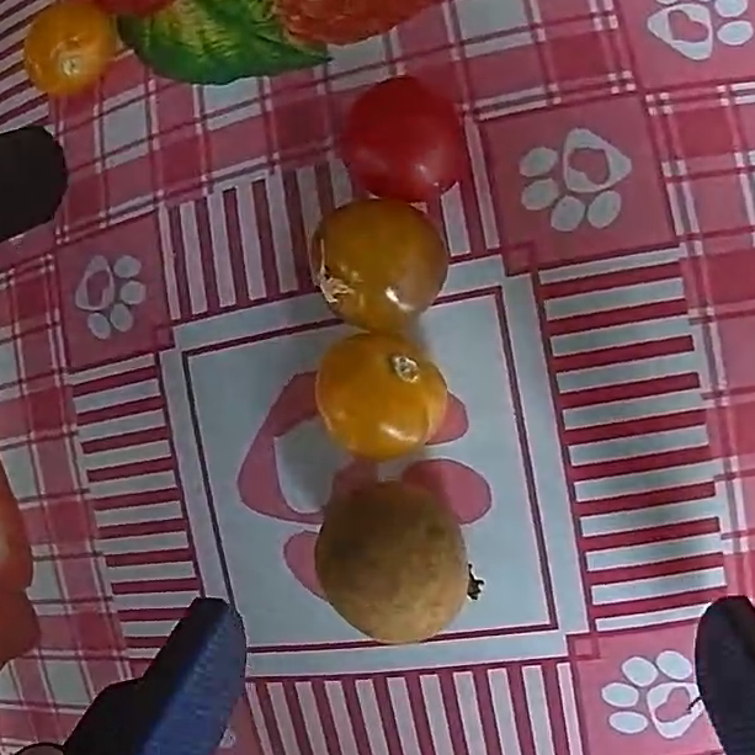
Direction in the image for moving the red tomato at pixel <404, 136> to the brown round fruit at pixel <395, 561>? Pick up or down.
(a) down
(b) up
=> (a)
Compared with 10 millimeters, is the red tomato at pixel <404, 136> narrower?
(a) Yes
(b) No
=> (b)
